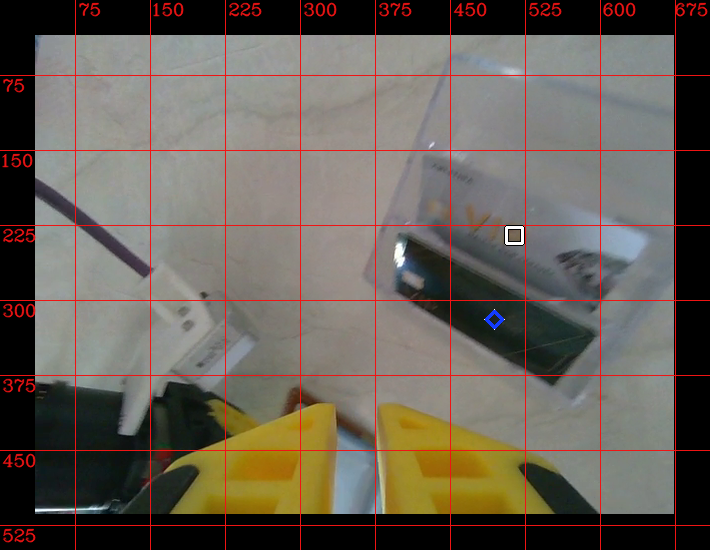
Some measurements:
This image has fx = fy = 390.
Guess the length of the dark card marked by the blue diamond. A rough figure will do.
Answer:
9 centimetres
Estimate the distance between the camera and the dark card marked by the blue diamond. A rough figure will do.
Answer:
17 centimetres
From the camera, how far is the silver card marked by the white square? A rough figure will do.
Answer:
15 centimetres
